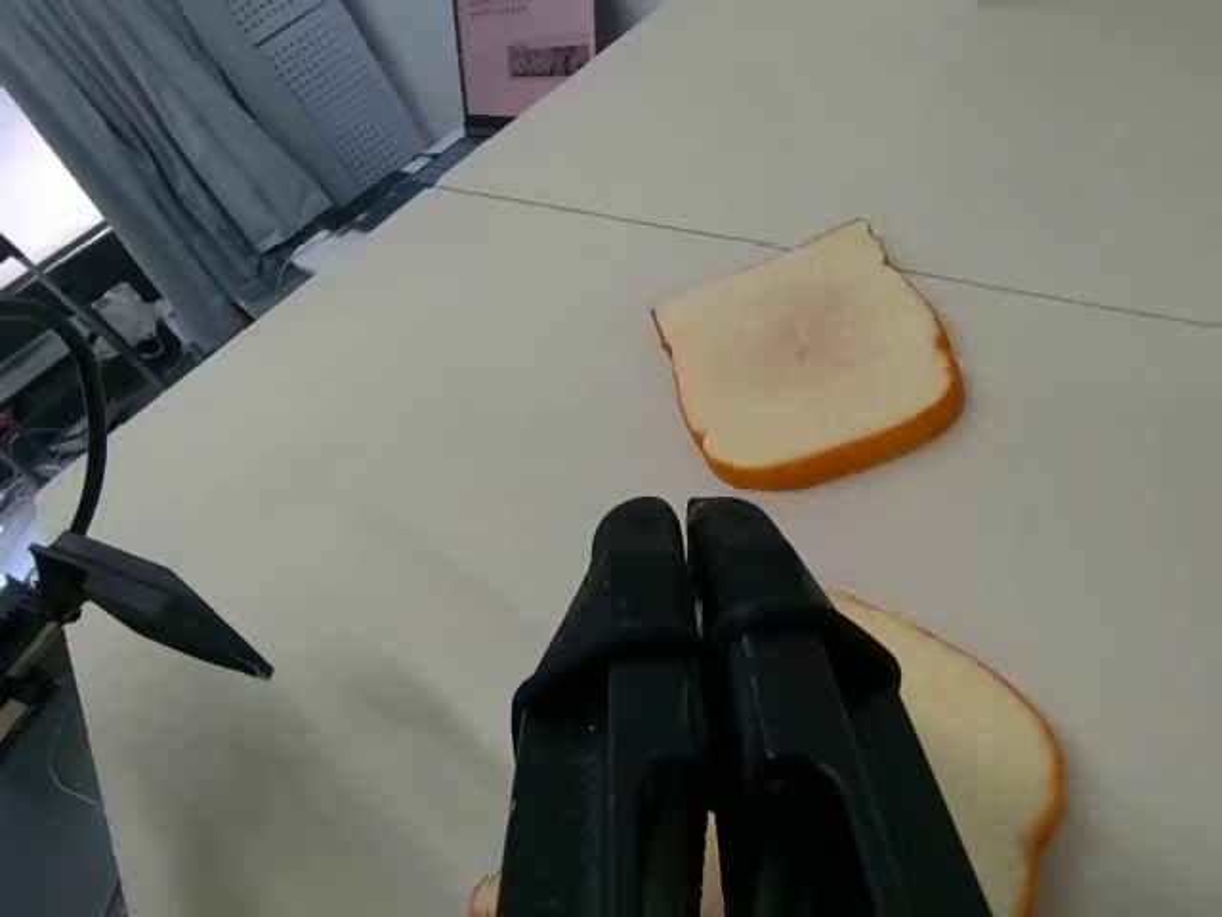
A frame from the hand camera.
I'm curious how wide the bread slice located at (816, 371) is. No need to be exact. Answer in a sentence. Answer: To fit around the bread slice located at (816, 371), the fingers should spread 106 mm.
